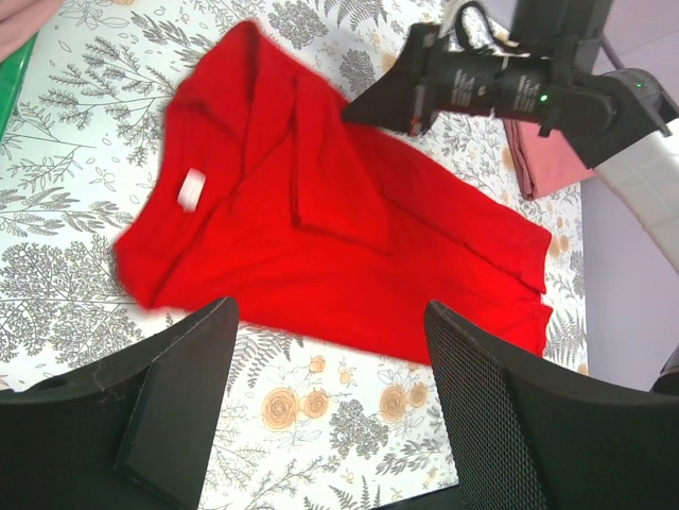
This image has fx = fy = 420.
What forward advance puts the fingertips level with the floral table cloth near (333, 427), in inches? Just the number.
2

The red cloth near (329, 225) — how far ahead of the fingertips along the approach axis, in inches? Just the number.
9

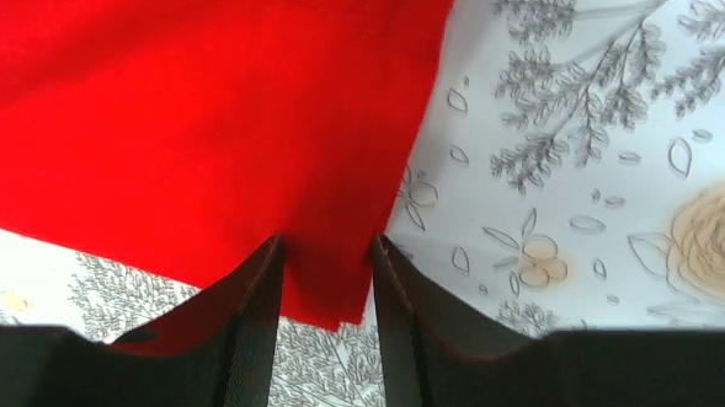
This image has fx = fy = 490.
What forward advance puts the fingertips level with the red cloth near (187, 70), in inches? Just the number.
1

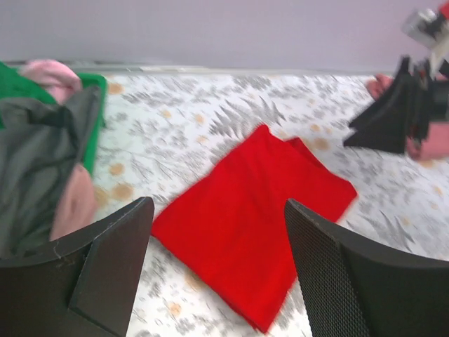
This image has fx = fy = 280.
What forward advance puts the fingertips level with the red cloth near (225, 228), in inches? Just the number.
4

